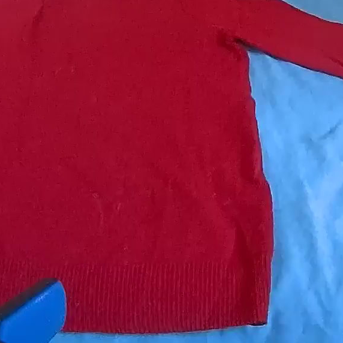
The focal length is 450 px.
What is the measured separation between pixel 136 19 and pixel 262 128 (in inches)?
9.59

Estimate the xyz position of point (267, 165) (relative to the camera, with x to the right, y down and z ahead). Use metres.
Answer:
(0.087, -0.005, 0.400)

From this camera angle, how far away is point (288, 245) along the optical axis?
0.345m

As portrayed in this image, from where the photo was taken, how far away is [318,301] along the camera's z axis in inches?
12.31

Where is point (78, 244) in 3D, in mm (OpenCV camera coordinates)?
(-74, 57, 343)

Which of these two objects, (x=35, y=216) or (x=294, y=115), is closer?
(x=35, y=216)

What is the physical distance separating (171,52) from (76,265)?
28.2 cm

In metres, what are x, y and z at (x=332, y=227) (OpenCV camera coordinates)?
(0.135, 0.047, 0.357)

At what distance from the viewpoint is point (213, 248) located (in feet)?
1.120

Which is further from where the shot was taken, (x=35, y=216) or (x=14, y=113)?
(x=14, y=113)

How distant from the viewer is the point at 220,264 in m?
0.333

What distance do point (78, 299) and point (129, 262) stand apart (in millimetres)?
49

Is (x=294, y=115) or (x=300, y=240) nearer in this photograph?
(x=300, y=240)

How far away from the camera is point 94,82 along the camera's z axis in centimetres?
47.0

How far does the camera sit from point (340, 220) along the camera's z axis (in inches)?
14.25

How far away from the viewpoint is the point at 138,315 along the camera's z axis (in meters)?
0.306

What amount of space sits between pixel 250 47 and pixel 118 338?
37.7cm

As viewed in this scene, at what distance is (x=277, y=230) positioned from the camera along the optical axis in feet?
1.162

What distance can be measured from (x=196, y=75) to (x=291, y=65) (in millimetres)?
118

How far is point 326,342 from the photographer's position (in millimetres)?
292

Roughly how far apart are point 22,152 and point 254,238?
0.733ft
